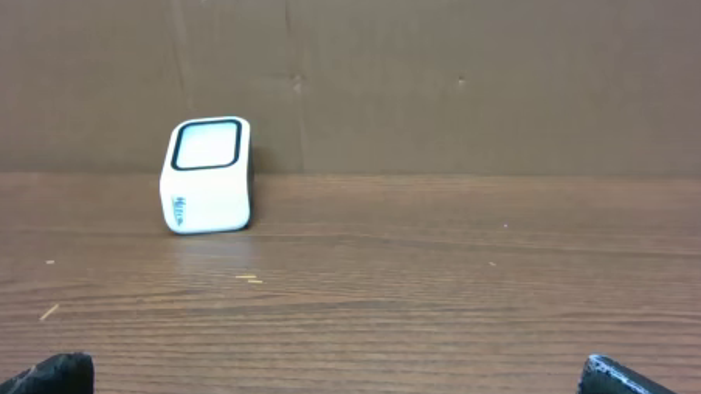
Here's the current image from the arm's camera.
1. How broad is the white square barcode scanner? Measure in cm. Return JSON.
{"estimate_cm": 9.3}
